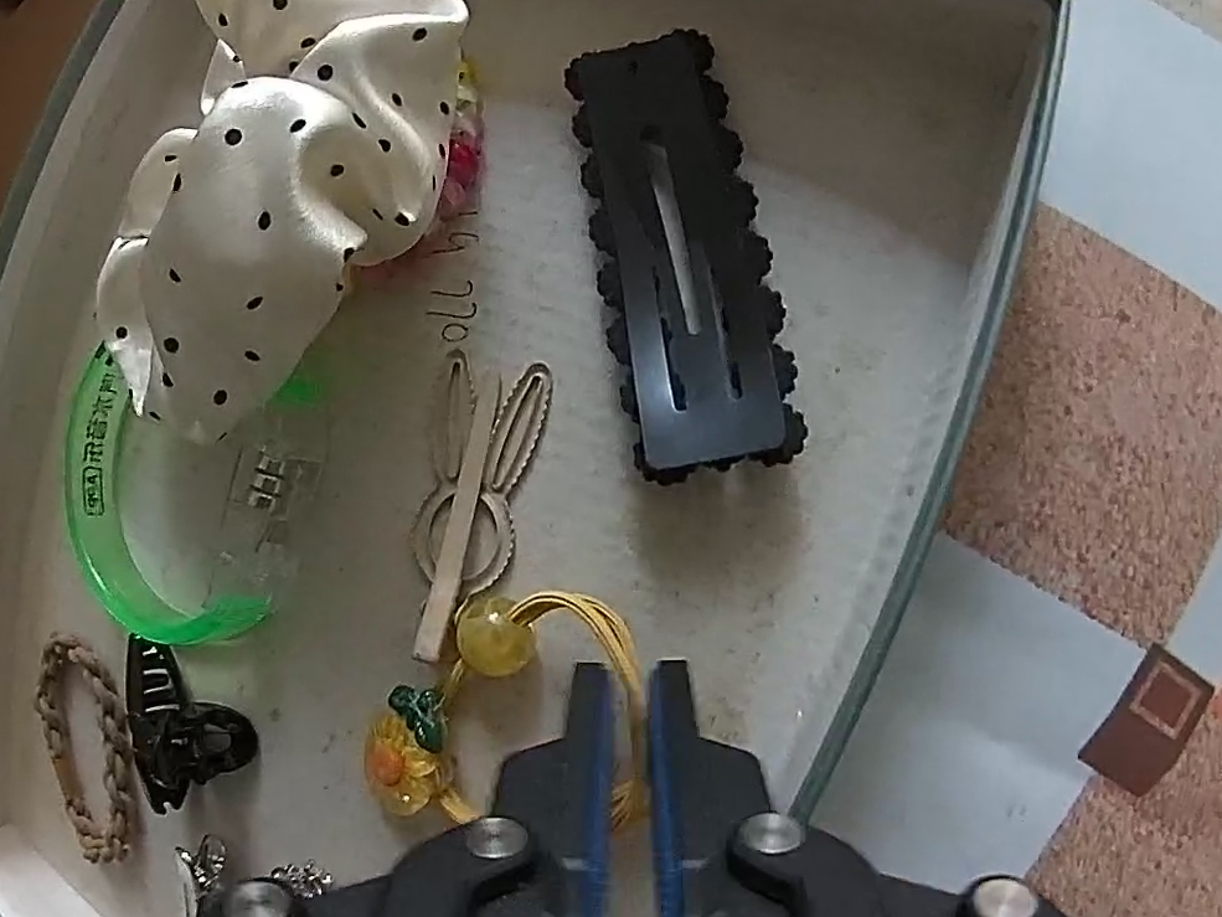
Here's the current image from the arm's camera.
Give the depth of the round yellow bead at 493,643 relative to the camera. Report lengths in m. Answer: 0.126 m or so.
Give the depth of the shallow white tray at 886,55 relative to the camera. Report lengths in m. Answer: 0.115 m or so.
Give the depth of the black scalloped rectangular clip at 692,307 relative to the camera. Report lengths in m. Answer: 0.120 m or so.
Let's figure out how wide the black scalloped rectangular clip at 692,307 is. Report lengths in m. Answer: roughly 0.029 m
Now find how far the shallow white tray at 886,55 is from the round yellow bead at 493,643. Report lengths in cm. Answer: I get 12.5 cm.
